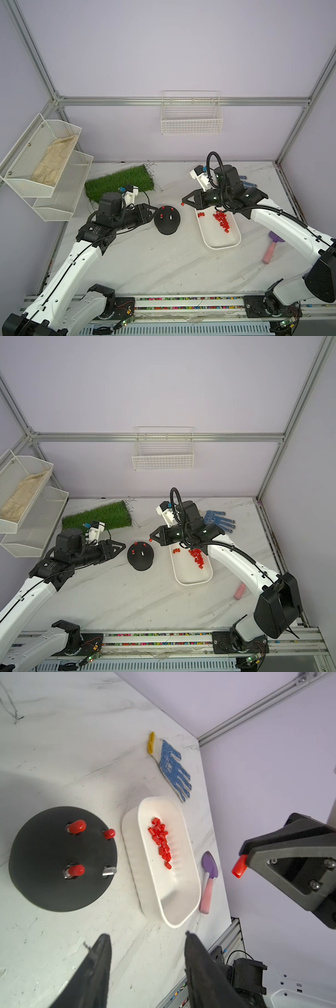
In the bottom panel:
<question>side-to-side offset of the black dome at column 43, row 861 from fingertips
[centimeters] Number only. Count right as positive.</question>
<answer>-10.2</answer>
<question>Give me the range from the camera to the black dome at column 43, row 861. [centimeters] Number only.</question>
<answer>17.9</answer>
